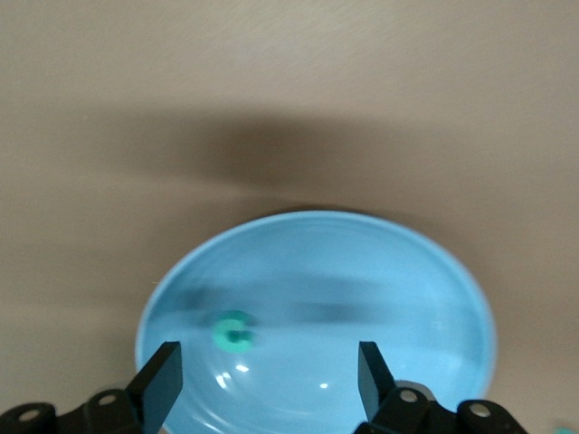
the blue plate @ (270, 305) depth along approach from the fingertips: 4.2 cm.
